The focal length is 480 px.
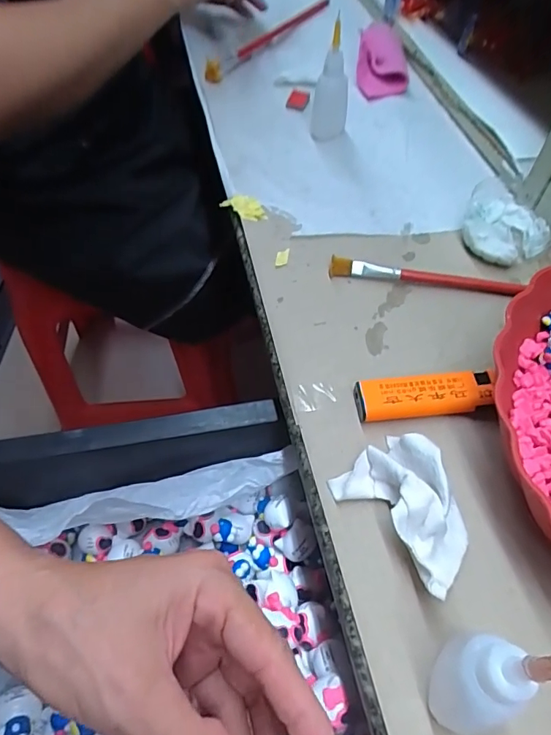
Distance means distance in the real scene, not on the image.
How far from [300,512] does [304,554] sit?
2.7 centimetres

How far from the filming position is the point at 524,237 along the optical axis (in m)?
0.355

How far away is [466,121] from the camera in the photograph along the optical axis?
447 millimetres

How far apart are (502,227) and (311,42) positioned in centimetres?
35.4

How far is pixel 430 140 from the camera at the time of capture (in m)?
0.449

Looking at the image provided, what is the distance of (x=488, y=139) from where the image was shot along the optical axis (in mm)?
421

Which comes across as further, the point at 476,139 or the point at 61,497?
the point at 476,139

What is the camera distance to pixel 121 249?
1.855 ft

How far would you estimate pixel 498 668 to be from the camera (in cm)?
15.6

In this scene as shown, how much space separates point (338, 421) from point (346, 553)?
7.1cm

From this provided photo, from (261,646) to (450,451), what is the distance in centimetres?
14.2

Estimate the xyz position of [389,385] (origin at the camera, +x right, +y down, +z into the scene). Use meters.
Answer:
(0.064, 0.010, 0.275)

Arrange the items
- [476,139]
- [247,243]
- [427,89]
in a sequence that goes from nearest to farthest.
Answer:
[247,243] → [476,139] → [427,89]

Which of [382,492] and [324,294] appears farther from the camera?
[324,294]

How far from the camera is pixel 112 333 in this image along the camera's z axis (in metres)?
1.176

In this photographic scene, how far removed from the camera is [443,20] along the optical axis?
20.62 inches

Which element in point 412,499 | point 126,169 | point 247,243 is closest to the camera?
point 412,499

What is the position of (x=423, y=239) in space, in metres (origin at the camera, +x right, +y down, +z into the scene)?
(0.111, -0.096, 0.363)

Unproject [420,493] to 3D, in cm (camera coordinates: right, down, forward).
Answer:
(6.9, 6.0, 23.0)

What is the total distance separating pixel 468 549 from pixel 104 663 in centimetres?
16.8

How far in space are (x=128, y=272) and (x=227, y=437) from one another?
32.2 cm

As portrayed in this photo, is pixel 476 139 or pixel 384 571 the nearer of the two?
pixel 384 571

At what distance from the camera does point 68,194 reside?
1.776ft
